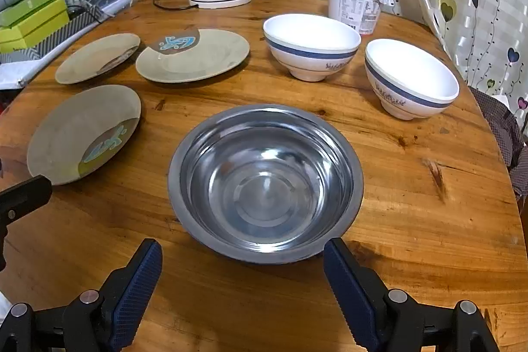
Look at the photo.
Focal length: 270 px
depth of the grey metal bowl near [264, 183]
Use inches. Approximately 8.1 in.
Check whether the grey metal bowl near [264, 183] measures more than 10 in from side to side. No.
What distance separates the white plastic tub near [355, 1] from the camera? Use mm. Approximately 336 mm.
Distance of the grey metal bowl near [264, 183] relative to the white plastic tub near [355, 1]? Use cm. Approximately 35.1 cm.
